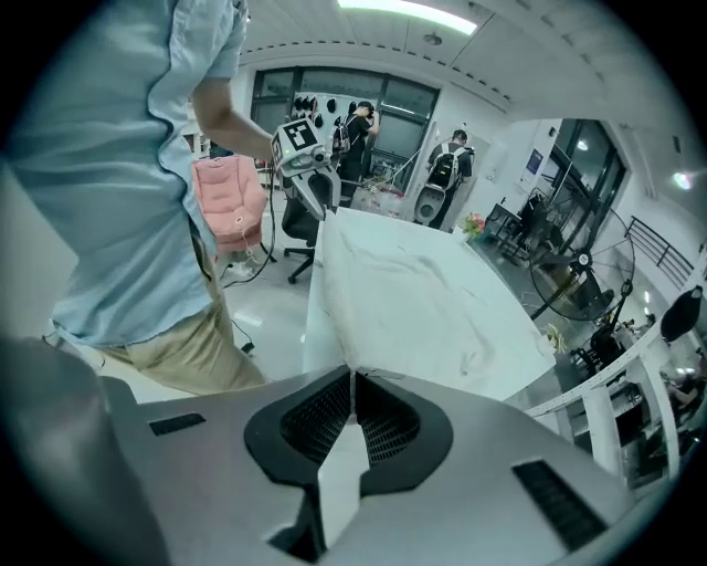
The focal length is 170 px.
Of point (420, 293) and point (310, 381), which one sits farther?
point (420, 293)

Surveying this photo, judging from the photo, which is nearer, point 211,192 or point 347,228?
point 347,228

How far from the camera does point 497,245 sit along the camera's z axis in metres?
2.89

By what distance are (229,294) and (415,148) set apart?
3.60m

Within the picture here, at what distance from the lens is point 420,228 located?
2.232 ft

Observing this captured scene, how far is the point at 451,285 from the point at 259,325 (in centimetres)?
111.9

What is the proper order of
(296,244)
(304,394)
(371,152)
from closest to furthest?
(304,394) → (296,244) → (371,152)

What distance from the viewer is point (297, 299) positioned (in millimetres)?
1232

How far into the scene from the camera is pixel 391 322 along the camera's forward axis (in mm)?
282

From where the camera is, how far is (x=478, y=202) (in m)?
2.23

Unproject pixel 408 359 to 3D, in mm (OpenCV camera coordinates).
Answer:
(82, 113, 237)

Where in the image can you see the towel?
[397, 297]

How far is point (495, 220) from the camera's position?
8.507 feet

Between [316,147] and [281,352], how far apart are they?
1.03 m

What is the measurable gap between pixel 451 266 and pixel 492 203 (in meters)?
2.95

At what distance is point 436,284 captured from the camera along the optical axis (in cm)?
39.8

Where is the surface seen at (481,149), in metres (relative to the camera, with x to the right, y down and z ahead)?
(1.951, -2.101, 1.770)

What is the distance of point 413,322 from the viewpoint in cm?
29.3
